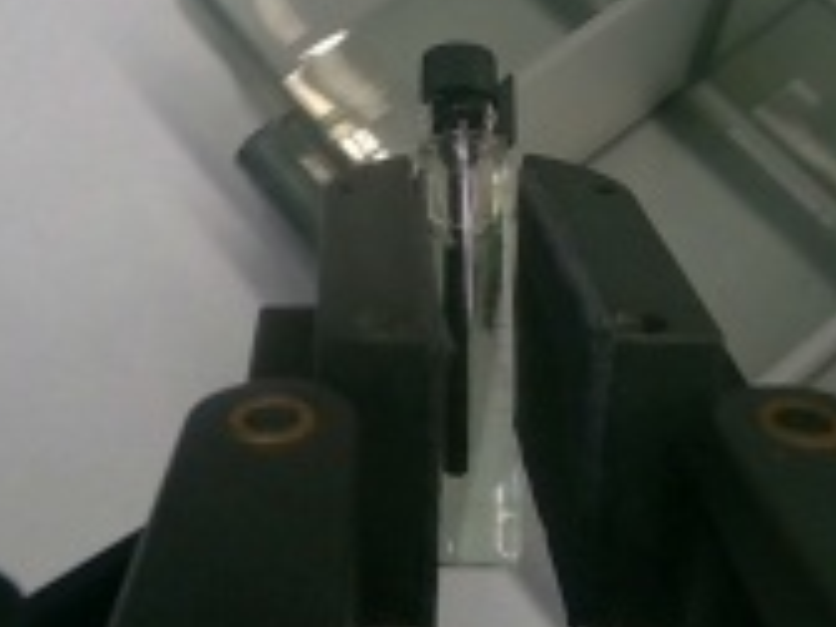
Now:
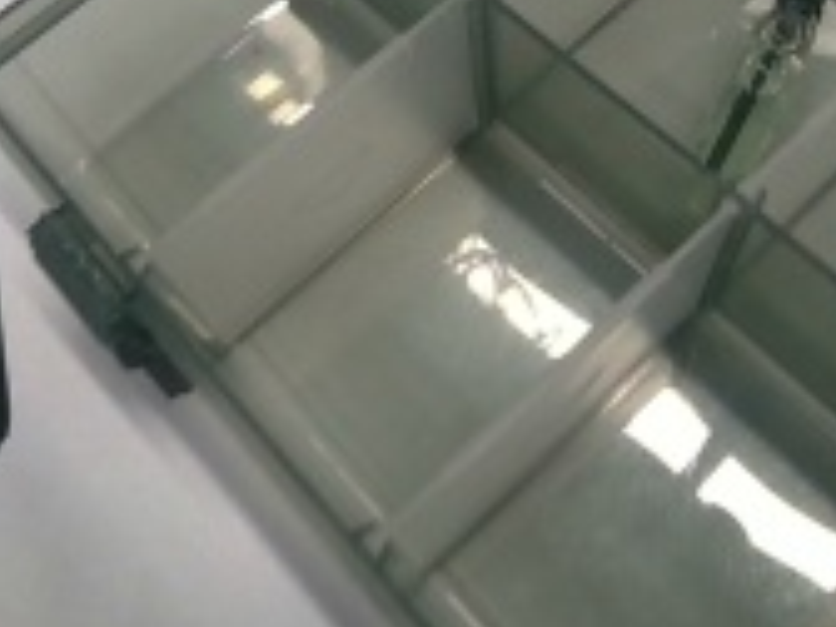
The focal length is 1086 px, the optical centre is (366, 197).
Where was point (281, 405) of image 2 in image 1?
hidden
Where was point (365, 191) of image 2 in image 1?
[576, 138]
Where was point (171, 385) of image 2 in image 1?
hidden
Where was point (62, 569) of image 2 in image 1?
hidden
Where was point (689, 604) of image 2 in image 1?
out of view
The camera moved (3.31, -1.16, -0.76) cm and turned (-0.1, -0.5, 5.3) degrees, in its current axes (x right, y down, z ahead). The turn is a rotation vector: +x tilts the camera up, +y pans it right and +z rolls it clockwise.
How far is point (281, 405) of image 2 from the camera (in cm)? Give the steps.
Same point in image 1: hidden, so can't triangulate
Depth: about 17.6 cm
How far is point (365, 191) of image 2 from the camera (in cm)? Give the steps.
Same point in image 1: (576, 138)
Lens distortion: small
Without the rotation = (576, 138) rotated by (0.1, 0.5, -5.3) degrees = (579, 116)
Shift in x = 579 - 365 = 214 px
Pixels from centre = 579 - 366 = 213 px
Depth = (focal length * move right - pixels from centre * move ahead) / shift = (1086 * 3.31 - 213 * (-0.76)) / 214 = (3594.66 - (-161.88)) / 214 = 3756.54 / 214 = 17.6 cm
